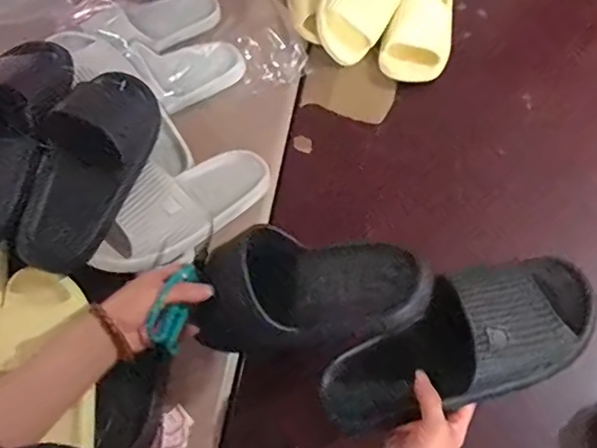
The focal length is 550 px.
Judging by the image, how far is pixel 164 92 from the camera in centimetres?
80.2

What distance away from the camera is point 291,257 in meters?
0.54

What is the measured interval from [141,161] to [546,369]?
48.6cm

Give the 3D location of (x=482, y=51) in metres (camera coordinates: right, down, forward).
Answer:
(0.295, -0.276, 0.877)

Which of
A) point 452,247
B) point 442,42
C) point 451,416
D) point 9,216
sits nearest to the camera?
point 451,416

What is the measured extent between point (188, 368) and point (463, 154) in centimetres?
48.9

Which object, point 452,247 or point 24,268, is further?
point 452,247

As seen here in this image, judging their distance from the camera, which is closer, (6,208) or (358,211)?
(6,208)

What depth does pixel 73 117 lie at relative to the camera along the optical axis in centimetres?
62.1

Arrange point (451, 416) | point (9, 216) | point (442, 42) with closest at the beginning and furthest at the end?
point (451, 416) → point (9, 216) → point (442, 42)

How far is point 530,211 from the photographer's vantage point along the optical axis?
77.2 cm

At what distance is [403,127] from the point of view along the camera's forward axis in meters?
0.82

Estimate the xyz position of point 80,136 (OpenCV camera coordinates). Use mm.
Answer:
(-249, -100, 625)

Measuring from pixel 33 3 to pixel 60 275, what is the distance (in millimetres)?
472

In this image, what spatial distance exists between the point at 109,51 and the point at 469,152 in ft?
1.79

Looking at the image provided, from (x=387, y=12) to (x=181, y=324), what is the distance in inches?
22.46

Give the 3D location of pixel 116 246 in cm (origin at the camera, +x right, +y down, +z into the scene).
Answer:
(-20.4, 2.5, 61.4)

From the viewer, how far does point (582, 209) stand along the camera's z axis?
2.524 feet

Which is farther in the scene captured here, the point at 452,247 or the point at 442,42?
the point at 442,42

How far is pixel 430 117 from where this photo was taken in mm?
827

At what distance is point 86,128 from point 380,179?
0.40 meters

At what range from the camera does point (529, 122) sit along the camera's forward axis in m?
0.82

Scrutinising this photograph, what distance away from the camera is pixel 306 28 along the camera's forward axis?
0.88 m
